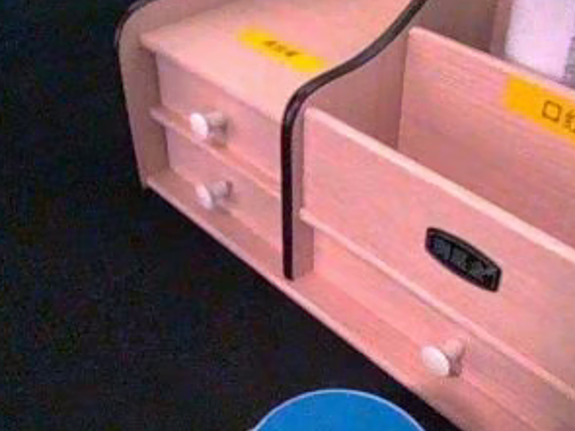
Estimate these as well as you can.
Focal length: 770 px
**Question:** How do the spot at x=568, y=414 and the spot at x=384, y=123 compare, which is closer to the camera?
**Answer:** The spot at x=568, y=414

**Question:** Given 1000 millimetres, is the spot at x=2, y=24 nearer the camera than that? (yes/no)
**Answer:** Yes

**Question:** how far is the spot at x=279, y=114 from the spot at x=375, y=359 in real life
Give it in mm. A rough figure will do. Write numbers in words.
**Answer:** One hundred three millimetres

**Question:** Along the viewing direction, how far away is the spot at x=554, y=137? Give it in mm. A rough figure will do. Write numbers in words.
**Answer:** Two hundred seventy-three millimetres

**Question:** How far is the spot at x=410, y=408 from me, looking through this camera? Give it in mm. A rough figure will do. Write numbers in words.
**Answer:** Two hundred ninety-one millimetres

